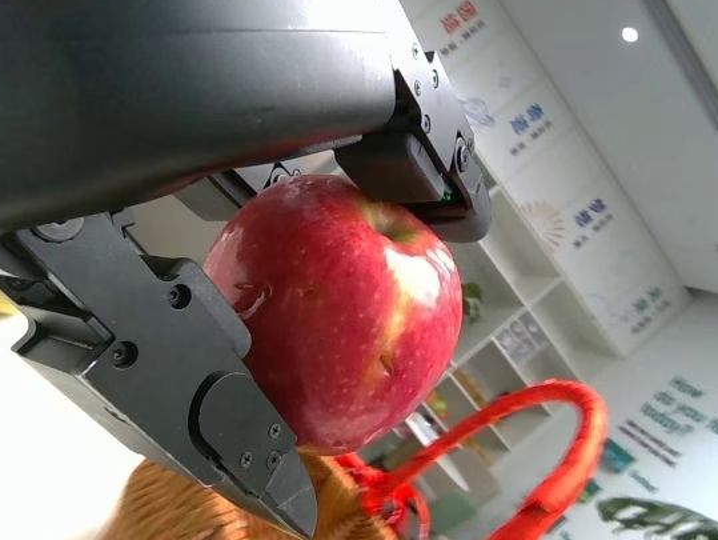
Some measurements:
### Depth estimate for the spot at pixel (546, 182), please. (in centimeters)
350.8 centimeters

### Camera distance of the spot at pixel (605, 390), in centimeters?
362.1 centimeters

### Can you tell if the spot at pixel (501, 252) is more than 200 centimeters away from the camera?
yes

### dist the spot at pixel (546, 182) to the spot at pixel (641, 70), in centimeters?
98.1 centimeters

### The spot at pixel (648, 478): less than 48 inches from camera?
no

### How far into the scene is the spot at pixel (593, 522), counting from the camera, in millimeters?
2882 millimeters

